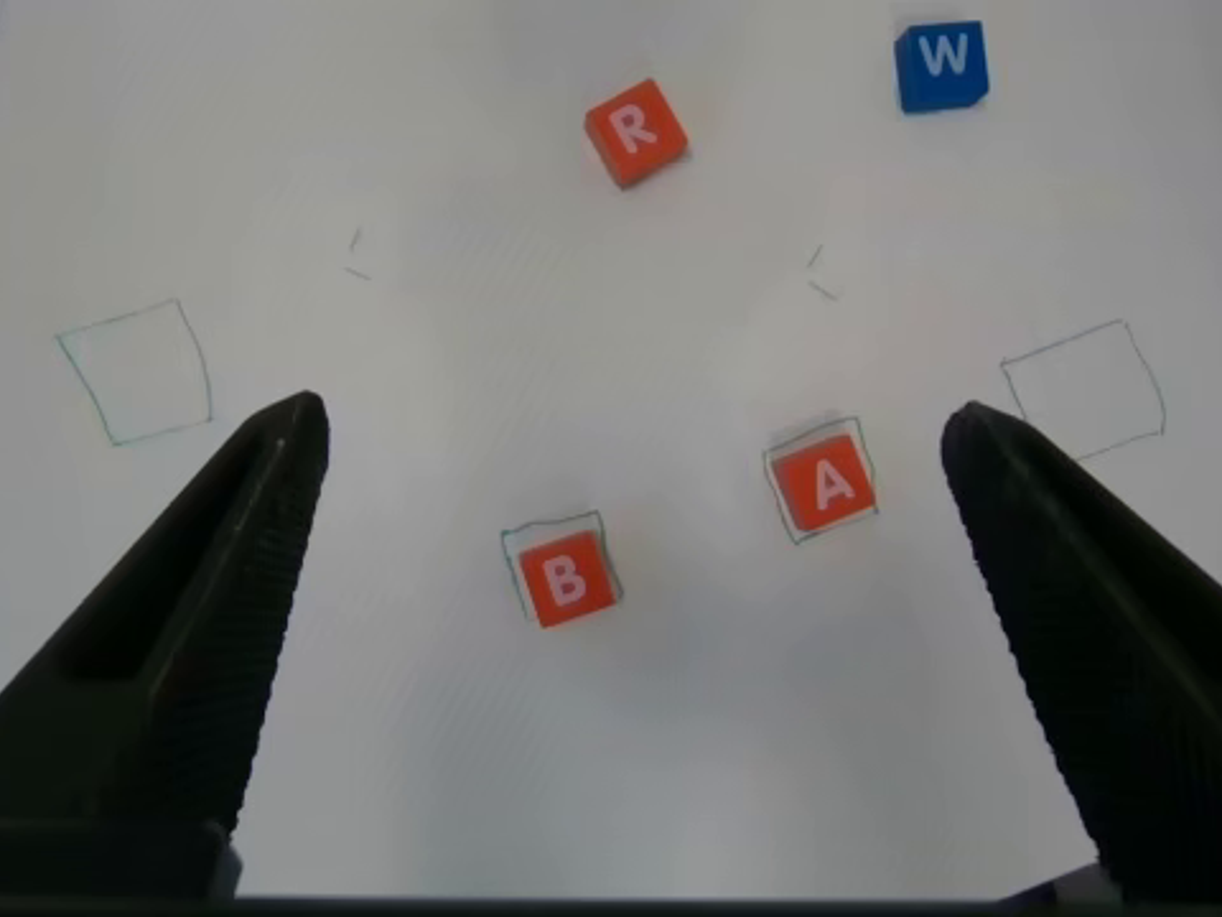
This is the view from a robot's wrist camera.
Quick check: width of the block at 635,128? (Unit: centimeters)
3.2
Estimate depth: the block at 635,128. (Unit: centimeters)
31.5
